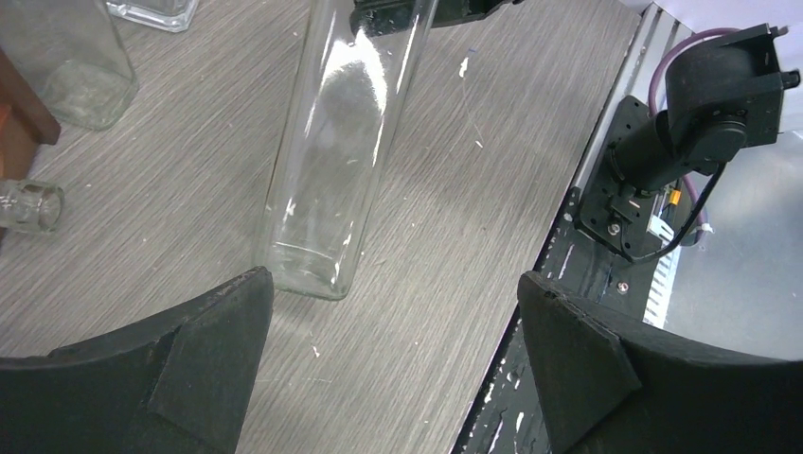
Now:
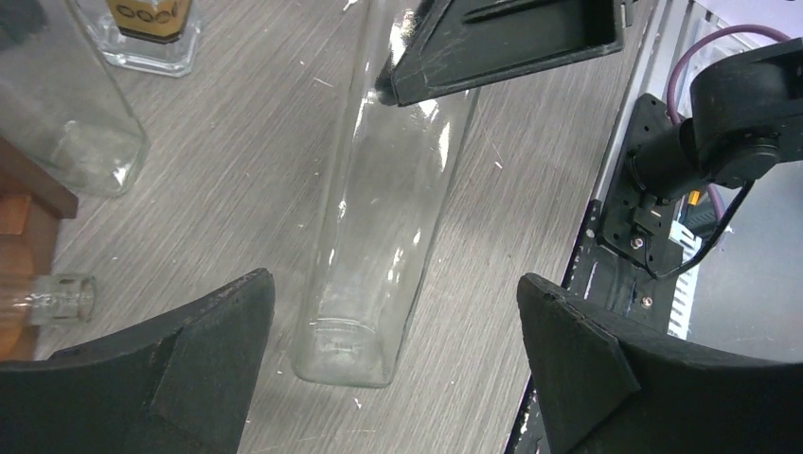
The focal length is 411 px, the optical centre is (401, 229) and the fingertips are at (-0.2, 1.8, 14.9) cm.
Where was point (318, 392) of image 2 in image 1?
[277, 335]
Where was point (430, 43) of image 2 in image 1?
out of view
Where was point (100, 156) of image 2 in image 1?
[90, 92]
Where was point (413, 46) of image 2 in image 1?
out of view
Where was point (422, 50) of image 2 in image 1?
out of view
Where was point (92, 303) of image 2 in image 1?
[57, 215]
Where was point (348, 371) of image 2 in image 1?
[304, 284]
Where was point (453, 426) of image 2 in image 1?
[413, 386]
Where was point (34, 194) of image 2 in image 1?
[17, 105]
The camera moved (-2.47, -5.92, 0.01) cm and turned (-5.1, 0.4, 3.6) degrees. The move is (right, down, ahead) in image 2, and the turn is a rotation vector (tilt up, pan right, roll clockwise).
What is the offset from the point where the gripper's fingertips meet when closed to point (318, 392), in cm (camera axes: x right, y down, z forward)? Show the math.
Same point in image 1: (277, 335)
Lens distortion: small
Without the rotation = (277, 335) rotated by (5.1, -0.4, -3.6) degrees = (282, 304)
Disparity in y = 304 - 392 = -88 px
Pixels from centre = 304 - 229 = 75 px
Depth = (focal length * move down - pixels from centre * move ahead) / disparity = (411 * (-5.92) - 75 * 0.01) / (-88) = (-2433.12 - 0.75) / (-88) = -2433.87 / (-88) = 27.7 cm
Right of the camera ≈ -5.6 cm
Down from the camera ≈ 11.1 cm
Offset = (right, down, depth) - fingertips = (-5.6, 11.1, 27.7) - (-0.2, 1.8, 14.9) = (-5.4, 9.3, 12.8) cm
Would the fingertips close on that exact spot? no
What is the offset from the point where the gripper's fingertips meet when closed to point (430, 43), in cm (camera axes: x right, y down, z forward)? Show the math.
Same point in image 1: out of view, so can't triangulate
Depth by eye ≈ 14.4 cm
Right of the camera = (x - centre x) * depth / focal length = (430 - 401) * 14.4 / 411 = 1.0 cm
Down from the camera = (y - centre y) * depth / focal length = (43 - 229) * 14.4 / 411 = -6.5 cm
Offset = (right, down, depth) - fingertips = (1.0, -6.5, 14.4) - (-0.2, 1.8, 14.9) = (1.2, -8.3, -0.5) cm
Would the fingertips close on that exact spot? no
